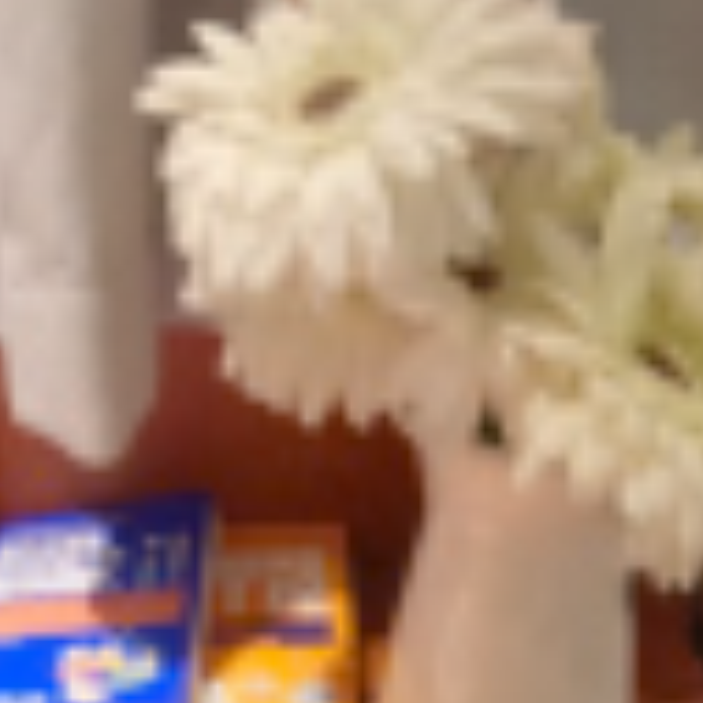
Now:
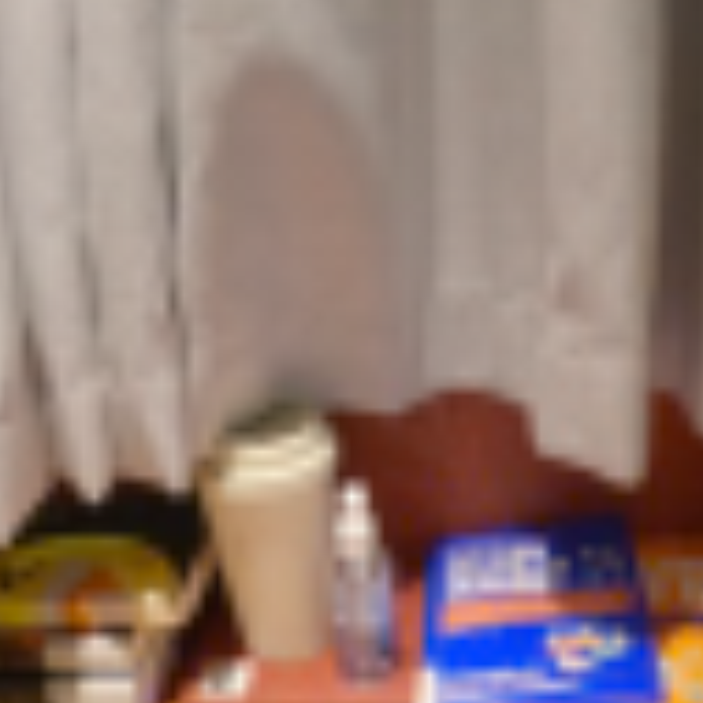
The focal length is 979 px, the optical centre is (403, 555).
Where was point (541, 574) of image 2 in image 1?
[88, 571]
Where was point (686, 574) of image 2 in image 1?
[276, 574]
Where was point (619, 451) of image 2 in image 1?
[75, 415]
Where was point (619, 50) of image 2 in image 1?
out of view
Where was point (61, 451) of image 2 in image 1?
out of view
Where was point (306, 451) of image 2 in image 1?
out of view
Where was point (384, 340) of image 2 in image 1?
out of view
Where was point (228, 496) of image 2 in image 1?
out of view
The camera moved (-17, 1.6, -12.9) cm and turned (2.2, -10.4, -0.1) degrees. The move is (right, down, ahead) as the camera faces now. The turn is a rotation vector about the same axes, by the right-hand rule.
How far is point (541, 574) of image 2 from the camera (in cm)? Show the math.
Same point in image 1: (88, 571)
Lens distortion: too large to triangulate
Depth ≈ 66.6 cm
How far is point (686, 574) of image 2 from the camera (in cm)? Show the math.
Same point in image 1: (276, 574)
Lens distortion: too large to triangulate
Depth ≈ 67.9 cm
